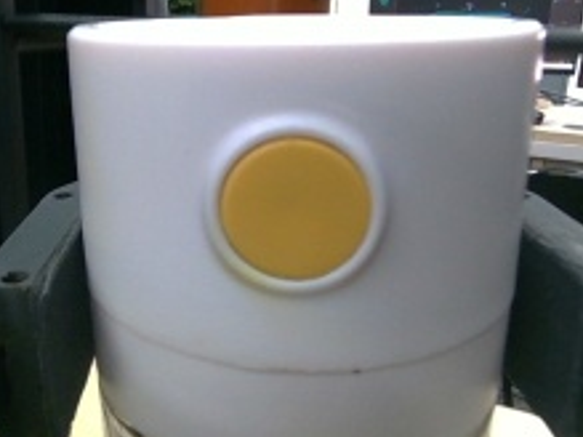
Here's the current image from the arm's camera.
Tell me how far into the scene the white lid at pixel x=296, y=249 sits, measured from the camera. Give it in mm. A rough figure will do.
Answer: Roughly 63 mm.
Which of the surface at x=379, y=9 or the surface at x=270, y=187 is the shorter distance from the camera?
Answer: The surface at x=270, y=187.
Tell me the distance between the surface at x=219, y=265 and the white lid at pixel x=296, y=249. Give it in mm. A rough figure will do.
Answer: Roughly 9 mm.
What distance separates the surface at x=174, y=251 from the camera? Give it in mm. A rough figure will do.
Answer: Roughly 66 mm.
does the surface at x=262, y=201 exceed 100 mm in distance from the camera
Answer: No.
